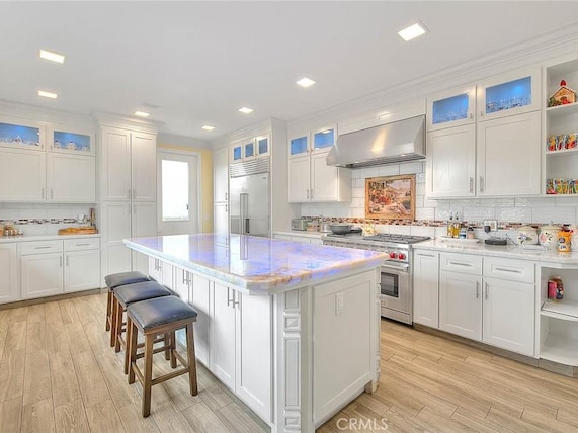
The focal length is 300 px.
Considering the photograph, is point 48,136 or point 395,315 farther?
point 48,136

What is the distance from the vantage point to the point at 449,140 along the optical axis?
3.16m

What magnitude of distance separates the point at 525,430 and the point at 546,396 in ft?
1.63

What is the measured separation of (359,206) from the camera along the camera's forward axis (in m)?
4.44

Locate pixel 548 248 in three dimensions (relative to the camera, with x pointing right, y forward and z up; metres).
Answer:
(2.33, 2.60, -0.29)

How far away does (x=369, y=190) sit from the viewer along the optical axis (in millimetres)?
4287

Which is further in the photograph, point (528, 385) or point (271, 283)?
point (528, 385)

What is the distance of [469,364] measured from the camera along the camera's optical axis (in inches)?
96.4

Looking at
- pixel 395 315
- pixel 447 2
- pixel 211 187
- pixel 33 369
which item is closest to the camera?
pixel 447 2

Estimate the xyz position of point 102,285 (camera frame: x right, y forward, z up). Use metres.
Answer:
(-2.91, 4.79, -1.09)

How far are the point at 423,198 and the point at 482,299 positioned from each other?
4.72ft

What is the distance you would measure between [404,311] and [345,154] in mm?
2086

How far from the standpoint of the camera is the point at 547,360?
232 cm

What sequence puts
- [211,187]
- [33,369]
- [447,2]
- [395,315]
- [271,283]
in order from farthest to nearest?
[211,187] > [395,315] > [33,369] > [447,2] > [271,283]

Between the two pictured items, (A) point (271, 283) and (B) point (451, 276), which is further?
(B) point (451, 276)

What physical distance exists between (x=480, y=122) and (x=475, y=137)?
141 mm

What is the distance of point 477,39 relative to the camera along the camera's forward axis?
2.55 meters

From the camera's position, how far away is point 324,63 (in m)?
3.04

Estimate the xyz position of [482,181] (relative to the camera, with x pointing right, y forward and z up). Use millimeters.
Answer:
(1944, 2930, 350)

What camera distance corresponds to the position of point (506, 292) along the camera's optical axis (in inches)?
98.5

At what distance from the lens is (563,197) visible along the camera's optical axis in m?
2.66

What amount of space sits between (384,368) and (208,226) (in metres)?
5.02

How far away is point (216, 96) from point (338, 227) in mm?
2396
